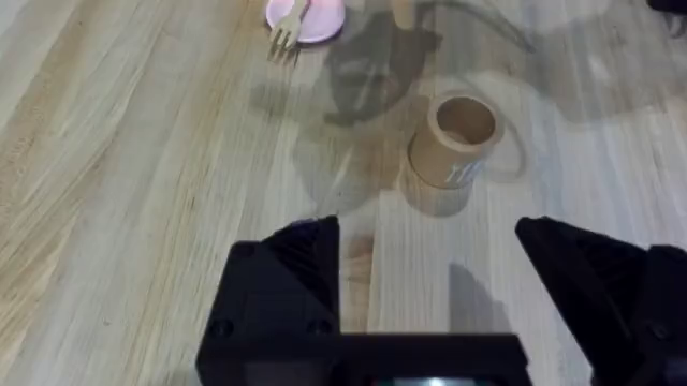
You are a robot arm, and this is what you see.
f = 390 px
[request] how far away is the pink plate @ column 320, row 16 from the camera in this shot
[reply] 40.0 cm.
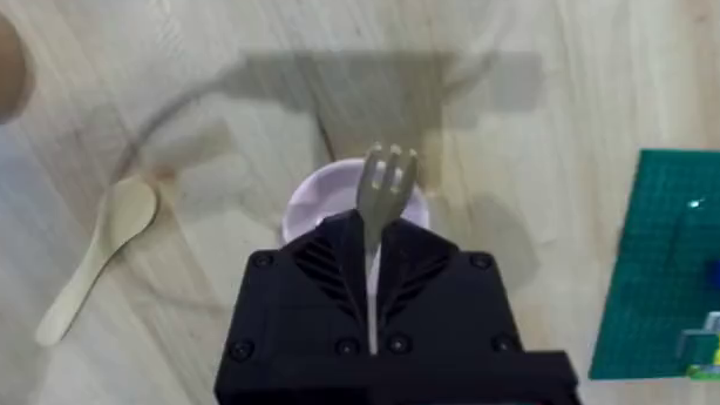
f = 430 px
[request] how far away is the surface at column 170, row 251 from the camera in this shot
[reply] 23.7 cm.
